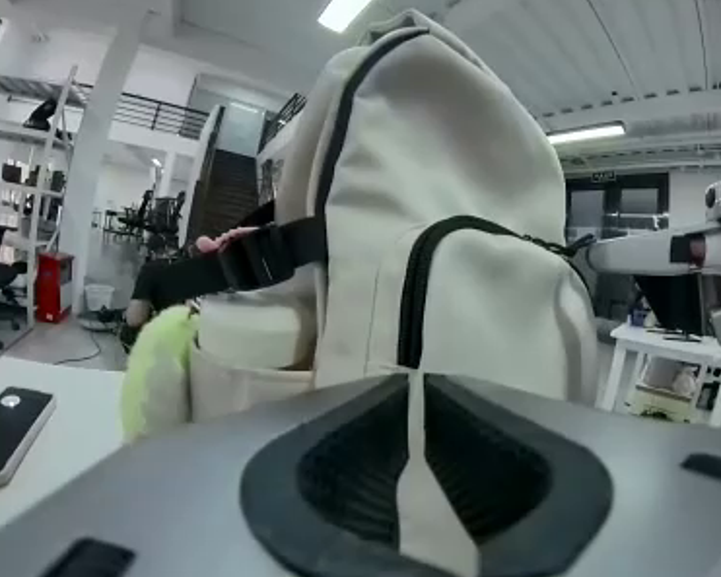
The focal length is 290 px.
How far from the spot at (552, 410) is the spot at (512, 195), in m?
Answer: 0.214 m
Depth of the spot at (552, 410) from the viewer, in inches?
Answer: 2.8 in
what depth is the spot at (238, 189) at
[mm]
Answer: 4685 mm
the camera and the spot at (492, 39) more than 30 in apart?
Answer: Yes
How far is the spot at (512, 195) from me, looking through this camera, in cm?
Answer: 22.9 cm
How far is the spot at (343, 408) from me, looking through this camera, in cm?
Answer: 8.7 cm
